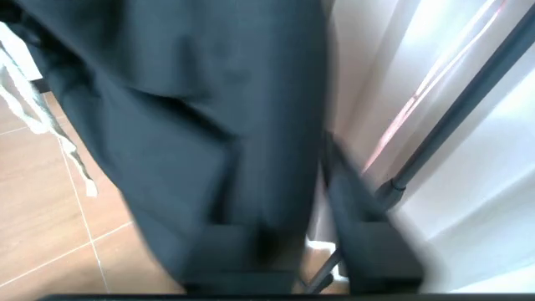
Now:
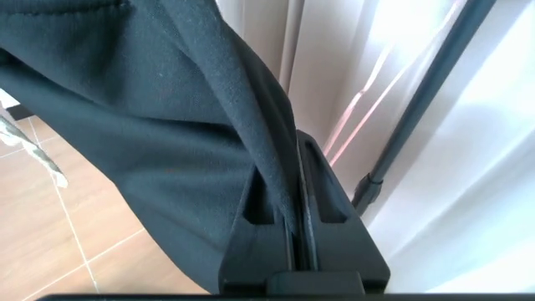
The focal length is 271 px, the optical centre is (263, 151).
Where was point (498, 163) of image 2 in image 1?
[522, 179]
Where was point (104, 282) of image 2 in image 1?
[109, 261]
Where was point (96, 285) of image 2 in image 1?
[100, 264]
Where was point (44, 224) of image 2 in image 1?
[53, 200]
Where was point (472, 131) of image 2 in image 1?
[499, 144]
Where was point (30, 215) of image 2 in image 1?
[39, 189]
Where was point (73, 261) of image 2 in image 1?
[79, 238]
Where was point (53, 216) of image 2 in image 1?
[61, 193]
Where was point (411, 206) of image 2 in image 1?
[424, 214]
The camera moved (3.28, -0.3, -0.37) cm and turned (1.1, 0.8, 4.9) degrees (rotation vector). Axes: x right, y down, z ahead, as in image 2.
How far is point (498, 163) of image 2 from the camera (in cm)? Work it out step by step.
Same point in image 1: (522, 179)
Lens distortion: too large to triangulate
Depth ~ 49.8 cm
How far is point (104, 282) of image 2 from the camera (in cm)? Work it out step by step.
Same point in image 1: (109, 261)
Lens distortion: small
Without the rotation = (109, 261) rotated by (-1.1, -0.8, -4.9) degrees = (113, 281)
Disparity in x = 113 - 104 = 9 px, too small to triangulate
Depth ~ 106.4 cm
